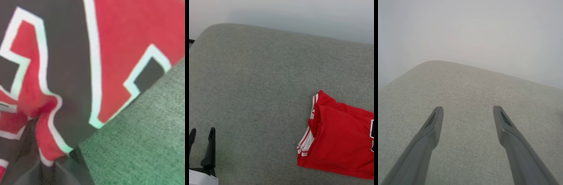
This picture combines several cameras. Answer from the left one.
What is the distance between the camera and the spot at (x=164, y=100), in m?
0.092
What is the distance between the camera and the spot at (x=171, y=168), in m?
0.091
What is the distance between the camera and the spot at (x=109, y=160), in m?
0.091
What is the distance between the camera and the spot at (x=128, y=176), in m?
0.091
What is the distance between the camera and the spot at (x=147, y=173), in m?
0.091
